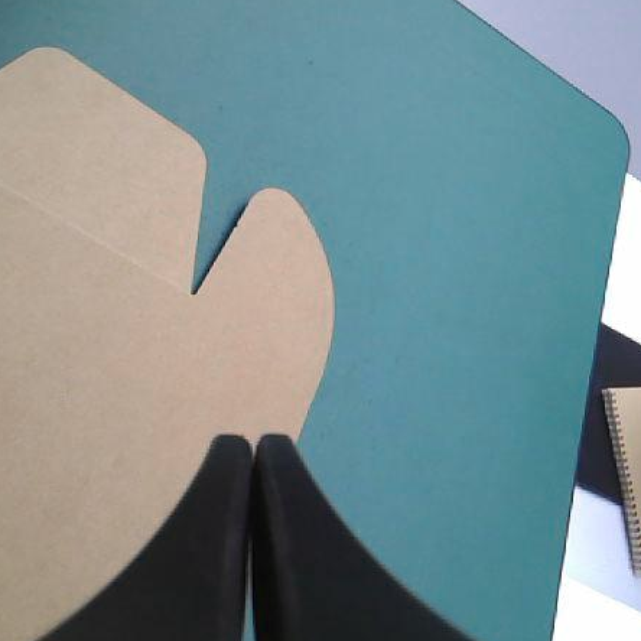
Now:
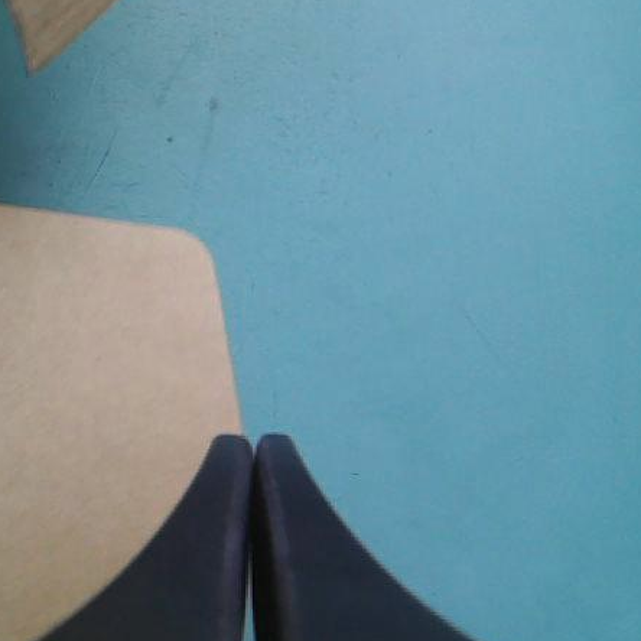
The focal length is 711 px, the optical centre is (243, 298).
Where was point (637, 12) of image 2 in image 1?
[570, 328]
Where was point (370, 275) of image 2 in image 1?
hidden
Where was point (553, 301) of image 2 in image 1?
hidden
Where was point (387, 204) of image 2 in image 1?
hidden
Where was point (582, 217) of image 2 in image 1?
[454, 527]
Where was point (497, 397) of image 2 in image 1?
out of view
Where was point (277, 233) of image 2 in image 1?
hidden
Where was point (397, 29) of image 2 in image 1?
[375, 284]
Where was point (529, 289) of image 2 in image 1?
hidden
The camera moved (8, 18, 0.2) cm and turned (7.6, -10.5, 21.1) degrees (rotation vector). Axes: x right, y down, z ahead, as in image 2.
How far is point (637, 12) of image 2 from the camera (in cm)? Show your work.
Match in image 1: (570, 328)
Lens distortion: small
With the camera's turn undone = (570, 328) rotated by (-7.6, 10.5, -21.1) degrees = (748, 270)
Disparity in y = 270 - 12 = 258 px
Pixels from centre = 270 - 298 = -28 px
Depth = (focal length × move down - pixels from centre × move ahead) / disparity = (711 × 18 - (-28) × 0.2) / 258 = (12798 - (-5.6)) / 258 = 12803.6 / 258 = 49.6 cm
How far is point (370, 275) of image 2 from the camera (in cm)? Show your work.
Match in image 1: hidden, so can't triangulate
Depth by eye ≈ 38.1 cm
